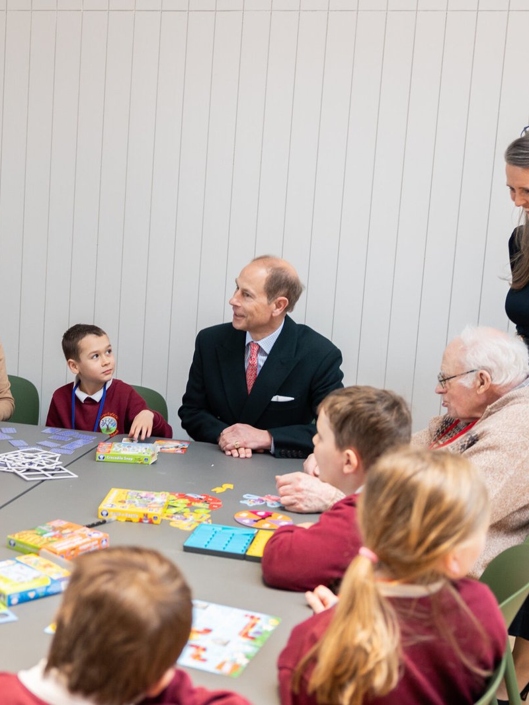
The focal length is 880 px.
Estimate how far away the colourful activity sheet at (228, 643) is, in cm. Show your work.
Opposite edges: (192, 601), (280, 622)
Actual span ≈ 17.7 cm
Span in pixels = sqrt((280 - 192)^2 + (622 - 601)^2) = 90 px
Distance from the camera = focal length * actual span / span in pixels = 880 * 17.7 / 90 = 173.1 cm
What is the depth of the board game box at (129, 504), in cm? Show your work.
Opposite edges: (101, 503), (165, 508)
Actual span ≈ 17.8 cm
Span in pixels = sqrt((165 - 101)^2 + (508 - 503)^2) = 64 px
Distance from the camera = focal length * actual span / span in pixels = 880 * 17.8 / 64 = 244.8 cm
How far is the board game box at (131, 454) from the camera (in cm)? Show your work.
Opposite edges: (95, 451), (157, 454)
Actual span ≈ 21.5 cm
Span in pixels = sqrt((157 - 95)^2 + (454 - 451)^2) = 62 px
Distance from the camera = focal length * actual span / span in pixels = 880 * 21.5 / 62 = 305.2 cm
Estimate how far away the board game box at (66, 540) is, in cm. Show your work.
Opposite edges: (13, 533), (107, 546)
Actual span ≈ 22.9 cm
Span in pixels = sqrt((107 - 13)^2 + (546 - 533)^2) = 95 px
Distance from the camera = focal length * actual span / span in pixels = 880 * 22.9 / 95 = 212.1 cm
